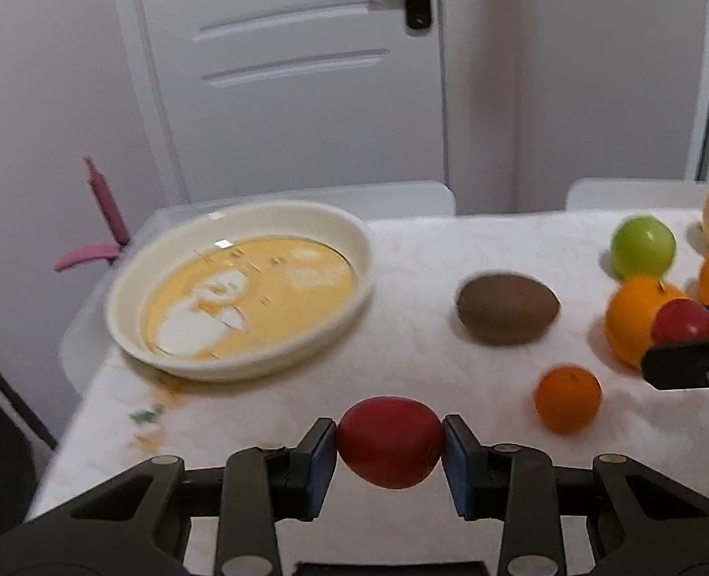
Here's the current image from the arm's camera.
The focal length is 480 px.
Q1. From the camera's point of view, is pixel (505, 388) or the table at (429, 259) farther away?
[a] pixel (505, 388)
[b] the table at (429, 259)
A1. b

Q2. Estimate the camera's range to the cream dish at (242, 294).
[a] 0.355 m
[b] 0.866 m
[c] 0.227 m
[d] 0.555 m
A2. a

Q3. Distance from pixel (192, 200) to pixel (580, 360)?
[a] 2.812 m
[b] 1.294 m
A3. b

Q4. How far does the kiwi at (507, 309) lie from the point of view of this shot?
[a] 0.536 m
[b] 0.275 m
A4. b

